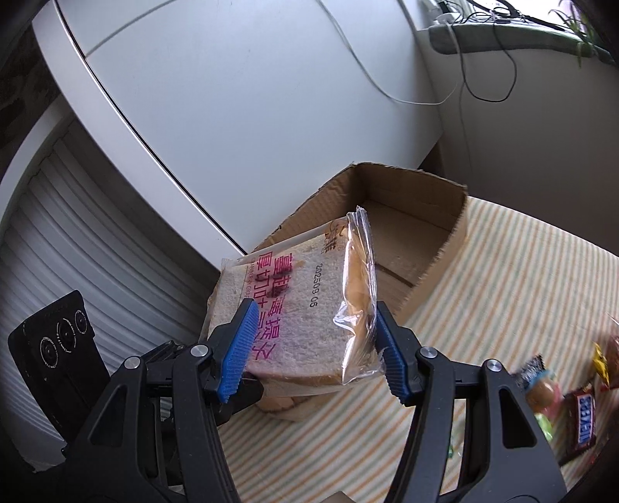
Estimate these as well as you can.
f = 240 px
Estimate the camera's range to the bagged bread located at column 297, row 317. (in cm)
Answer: The bagged bread located at column 297, row 317 sits about 11.2 cm away.
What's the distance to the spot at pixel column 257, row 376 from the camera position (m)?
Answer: I'd estimate 0.104 m.
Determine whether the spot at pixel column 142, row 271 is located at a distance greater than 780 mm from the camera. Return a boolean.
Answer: false
